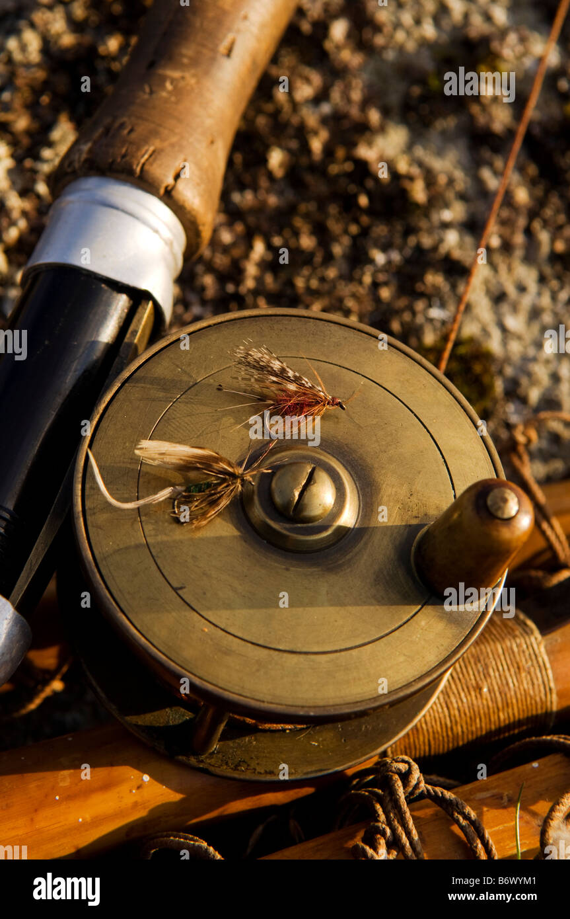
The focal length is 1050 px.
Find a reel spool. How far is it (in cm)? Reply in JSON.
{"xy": [276, 559], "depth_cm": 19.5}
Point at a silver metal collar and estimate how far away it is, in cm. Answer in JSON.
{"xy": [114, 236], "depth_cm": 22.4}
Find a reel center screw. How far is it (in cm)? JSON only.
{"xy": [303, 492], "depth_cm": 19.5}
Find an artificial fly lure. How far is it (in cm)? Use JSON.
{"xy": [197, 484], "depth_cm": 19.7}
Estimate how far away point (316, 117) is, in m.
0.32
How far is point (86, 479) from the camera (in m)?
0.20
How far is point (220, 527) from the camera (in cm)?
19.7
